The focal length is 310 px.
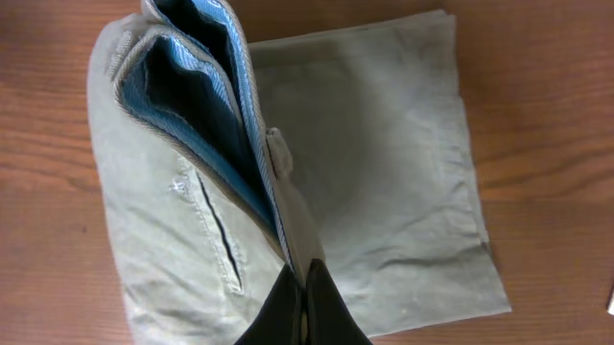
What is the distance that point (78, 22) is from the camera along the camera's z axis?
0.276 metres

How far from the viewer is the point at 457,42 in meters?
0.272

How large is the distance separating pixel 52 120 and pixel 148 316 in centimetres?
20.2

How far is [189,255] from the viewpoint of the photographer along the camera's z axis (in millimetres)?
282

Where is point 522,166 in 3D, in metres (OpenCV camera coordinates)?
(0.196, -0.004, 0.277)

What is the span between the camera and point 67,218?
28.7 cm

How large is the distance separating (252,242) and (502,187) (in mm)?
228

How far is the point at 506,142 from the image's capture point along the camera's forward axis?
27.6cm

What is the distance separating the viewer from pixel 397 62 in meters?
0.273

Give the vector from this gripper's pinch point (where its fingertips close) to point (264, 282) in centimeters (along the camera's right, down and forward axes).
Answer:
(-3.4, 6.2, 17.6)

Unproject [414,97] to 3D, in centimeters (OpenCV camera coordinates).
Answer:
(9.8, -6.5, 27.5)

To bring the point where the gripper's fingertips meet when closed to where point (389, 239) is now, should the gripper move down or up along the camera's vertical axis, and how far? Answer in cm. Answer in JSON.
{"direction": "down", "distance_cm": 2.7}

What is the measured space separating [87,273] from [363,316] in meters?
0.261

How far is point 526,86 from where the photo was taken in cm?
27.3

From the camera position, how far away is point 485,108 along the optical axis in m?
0.275

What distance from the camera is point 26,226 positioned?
0.288 meters

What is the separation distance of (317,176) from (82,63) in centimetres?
23.5

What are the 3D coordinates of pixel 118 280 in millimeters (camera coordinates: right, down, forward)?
(-174, 103, 290)

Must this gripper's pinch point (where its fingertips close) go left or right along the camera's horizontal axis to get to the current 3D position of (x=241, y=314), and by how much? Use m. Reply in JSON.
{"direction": "left", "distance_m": 0.057}

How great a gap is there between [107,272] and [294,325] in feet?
0.982

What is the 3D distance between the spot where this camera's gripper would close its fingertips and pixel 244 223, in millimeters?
180

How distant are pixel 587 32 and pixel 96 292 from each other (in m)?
0.502
